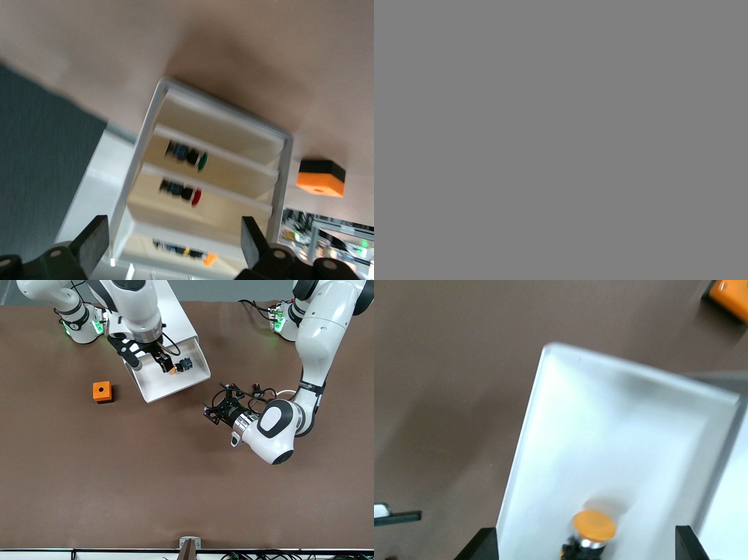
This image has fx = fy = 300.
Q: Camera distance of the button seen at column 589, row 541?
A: 251 millimeters
